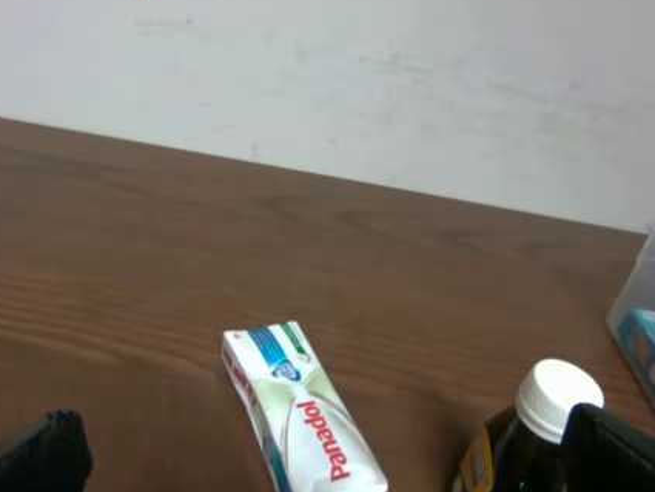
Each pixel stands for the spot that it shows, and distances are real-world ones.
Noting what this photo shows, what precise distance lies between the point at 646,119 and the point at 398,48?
29.8cm

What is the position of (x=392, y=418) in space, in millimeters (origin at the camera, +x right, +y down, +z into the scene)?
(41, 111, 319)

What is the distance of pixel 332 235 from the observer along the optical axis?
506mm

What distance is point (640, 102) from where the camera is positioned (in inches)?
22.37

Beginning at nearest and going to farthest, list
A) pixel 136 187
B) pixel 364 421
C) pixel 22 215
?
pixel 364 421 → pixel 22 215 → pixel 136 187

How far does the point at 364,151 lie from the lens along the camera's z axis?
60.7cm

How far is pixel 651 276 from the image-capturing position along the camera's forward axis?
41.0cm

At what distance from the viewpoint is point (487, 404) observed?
347 millimetres

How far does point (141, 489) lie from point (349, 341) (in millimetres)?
177

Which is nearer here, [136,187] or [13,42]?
[136,187]

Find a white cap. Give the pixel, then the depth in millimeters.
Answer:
(560, 394), 205 millimeters

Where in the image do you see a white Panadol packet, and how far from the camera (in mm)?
(304, 429), 259 mm

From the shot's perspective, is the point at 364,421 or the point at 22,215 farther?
the point at 22,215

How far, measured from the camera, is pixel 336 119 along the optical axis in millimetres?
586

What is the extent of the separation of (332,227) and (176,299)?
7.62 inches

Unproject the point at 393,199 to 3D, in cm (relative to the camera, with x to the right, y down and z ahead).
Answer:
(7.9, -5.5, 60.5)

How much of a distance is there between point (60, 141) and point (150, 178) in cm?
13.2

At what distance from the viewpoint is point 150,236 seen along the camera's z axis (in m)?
0.443

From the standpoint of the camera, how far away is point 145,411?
0.288 m
